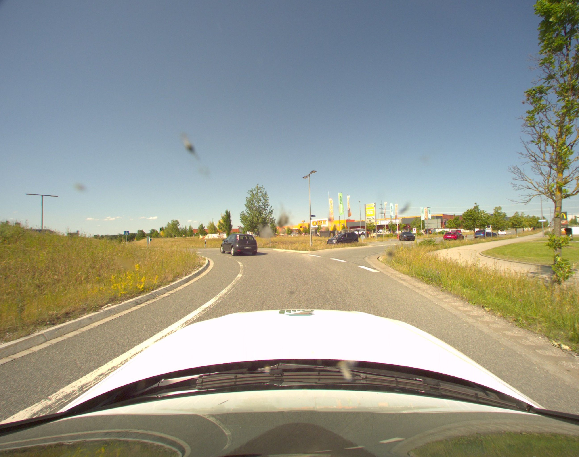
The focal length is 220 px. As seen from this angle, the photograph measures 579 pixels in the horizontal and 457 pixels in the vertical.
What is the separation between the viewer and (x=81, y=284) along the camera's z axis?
18.5ft

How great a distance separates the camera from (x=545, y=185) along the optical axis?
418 centimetres

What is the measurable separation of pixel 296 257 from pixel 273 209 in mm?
31682

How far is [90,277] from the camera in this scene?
6.27 meters

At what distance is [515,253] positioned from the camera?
39.7 feet

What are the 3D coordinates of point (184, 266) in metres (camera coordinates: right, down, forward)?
(-3.77, 1.35, 7.49)

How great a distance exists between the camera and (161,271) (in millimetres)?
6380

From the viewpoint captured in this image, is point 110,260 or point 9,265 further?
point 110,260

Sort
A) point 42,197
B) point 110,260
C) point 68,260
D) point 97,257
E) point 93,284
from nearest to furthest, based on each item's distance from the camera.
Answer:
1. point 93,284
2. point 68,260
3. point 97,257
4. point 110,260
5. point 42,197

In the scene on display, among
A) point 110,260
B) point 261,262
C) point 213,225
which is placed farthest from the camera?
point 213,225

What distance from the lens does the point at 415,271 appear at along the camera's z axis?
24.0ft

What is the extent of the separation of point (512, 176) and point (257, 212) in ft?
124

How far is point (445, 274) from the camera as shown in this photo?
5951 mm

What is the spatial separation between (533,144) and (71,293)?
10.1 m

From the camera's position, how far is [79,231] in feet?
33.4

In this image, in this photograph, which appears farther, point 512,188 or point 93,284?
point 93,284

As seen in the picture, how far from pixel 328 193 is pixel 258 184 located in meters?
13.8

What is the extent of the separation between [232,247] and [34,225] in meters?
9.25

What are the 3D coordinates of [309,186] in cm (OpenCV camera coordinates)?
(150, -379, 2045)

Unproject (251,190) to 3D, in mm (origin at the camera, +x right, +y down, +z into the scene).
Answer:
(-8215, -7143, 42166)

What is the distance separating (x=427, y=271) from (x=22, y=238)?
1516 centimetres

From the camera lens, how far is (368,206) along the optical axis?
42.9m

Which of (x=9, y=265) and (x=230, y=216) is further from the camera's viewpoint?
(x=230, y=216)
